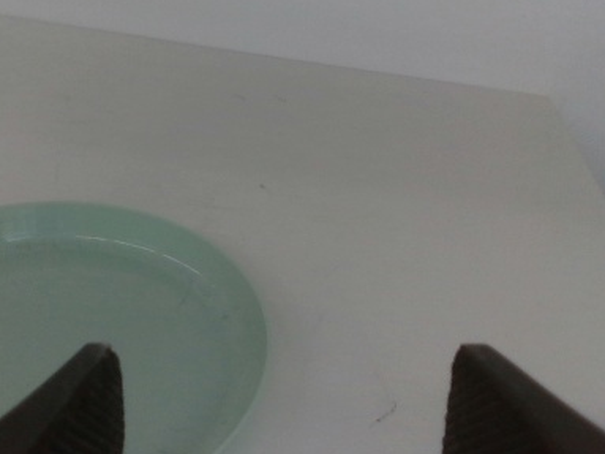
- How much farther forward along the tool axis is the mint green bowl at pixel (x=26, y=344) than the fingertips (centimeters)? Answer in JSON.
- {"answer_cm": 17.3}
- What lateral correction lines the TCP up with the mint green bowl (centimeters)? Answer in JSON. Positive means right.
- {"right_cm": -10.7}
